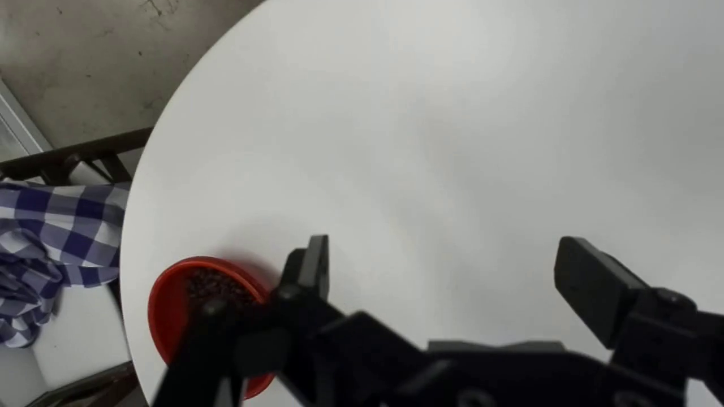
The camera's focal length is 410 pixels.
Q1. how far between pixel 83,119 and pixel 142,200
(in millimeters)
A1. 1319

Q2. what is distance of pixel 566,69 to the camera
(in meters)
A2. 0.346

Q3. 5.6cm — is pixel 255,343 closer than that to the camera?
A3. no

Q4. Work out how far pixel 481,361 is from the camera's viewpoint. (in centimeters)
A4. 9.3

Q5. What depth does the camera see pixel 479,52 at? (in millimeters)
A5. 362

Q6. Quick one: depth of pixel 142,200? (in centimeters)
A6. 53.3

